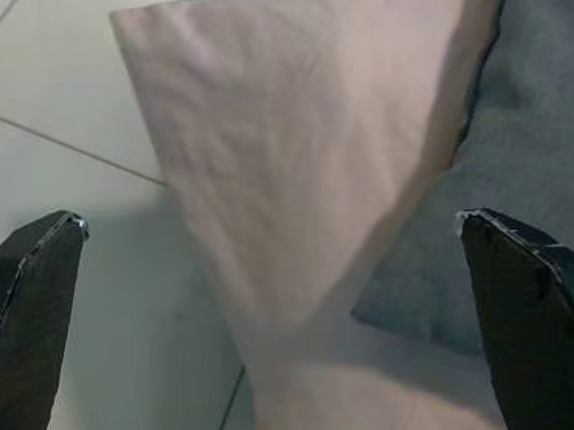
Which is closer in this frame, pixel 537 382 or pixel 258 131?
pixel 537 382

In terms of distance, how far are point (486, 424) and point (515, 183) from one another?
135 millimetres

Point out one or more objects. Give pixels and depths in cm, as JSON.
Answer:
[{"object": "pink pillow", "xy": [304, 187], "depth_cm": 39.6}]

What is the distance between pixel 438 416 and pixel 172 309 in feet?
1.85

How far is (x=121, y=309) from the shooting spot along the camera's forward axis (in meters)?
0.85

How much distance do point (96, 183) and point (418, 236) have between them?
0.68 meters

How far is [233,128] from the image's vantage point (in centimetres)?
43.2

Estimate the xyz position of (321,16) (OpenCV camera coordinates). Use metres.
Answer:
(0.025, -0.142, 0.449)

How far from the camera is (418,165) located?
38.1 centimetres

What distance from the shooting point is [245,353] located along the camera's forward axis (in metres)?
0.41

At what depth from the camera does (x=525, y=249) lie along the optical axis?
0.10 metres

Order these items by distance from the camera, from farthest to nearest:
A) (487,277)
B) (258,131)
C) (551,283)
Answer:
(258,131), (487,277), (551,283)

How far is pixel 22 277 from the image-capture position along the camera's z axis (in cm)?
8.2

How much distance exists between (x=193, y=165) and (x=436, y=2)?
0.679 ft

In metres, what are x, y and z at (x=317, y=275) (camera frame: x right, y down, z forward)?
(0.017, 0.035, 0.380)

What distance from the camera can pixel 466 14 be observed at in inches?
17.30

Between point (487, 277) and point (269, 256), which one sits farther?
point (269, 256)

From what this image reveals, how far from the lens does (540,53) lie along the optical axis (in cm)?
34.0
